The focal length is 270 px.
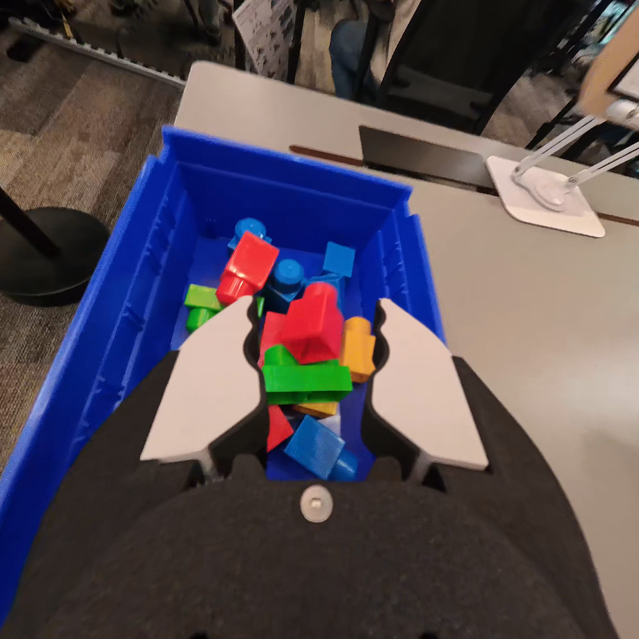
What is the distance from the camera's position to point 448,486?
56 millimetres

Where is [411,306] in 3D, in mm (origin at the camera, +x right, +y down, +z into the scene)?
(76, -11, 221)

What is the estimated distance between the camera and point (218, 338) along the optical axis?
9.5cm

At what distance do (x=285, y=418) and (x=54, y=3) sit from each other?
8.570 feet

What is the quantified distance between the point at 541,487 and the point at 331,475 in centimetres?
16.8

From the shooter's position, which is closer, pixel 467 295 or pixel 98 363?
pixel 98 363

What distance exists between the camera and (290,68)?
36.01 inches

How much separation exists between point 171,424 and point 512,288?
449 millimetres

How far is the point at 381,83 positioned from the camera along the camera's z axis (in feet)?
3.151

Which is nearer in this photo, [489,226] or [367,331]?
[367,331]

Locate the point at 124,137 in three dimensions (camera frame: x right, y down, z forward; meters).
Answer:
(-0.942, -0.879, 1.296)

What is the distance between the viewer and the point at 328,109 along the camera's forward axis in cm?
45.7

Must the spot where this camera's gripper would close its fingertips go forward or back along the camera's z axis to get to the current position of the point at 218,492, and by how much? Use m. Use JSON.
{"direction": "back", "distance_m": 0.093}

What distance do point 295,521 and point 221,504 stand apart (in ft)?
0.045

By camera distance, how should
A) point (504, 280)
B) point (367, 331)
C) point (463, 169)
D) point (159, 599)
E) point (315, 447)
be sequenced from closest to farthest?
point (159, 599) < point (315, 447) < point (367, 331) < point (504, 280) < point (463, 169)

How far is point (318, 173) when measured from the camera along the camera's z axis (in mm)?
235

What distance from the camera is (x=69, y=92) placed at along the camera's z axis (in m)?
1.330

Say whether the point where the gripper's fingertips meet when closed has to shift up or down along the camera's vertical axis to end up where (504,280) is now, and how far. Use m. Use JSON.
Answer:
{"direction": "up", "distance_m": 0.047}

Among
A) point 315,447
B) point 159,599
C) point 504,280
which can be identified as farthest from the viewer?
point 504,280

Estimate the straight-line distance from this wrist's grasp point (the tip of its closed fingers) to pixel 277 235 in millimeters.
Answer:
177

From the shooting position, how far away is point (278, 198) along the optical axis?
25.4 centimetres

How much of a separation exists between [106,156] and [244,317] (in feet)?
5.371

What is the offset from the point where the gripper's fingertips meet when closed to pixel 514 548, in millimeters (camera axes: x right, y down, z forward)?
(34, 48, -98)

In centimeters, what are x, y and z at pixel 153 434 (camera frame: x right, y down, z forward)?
(-4.0, 2.8, 6.4)

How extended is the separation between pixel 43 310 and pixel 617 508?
1420 millimetres

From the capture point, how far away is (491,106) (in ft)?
3.442
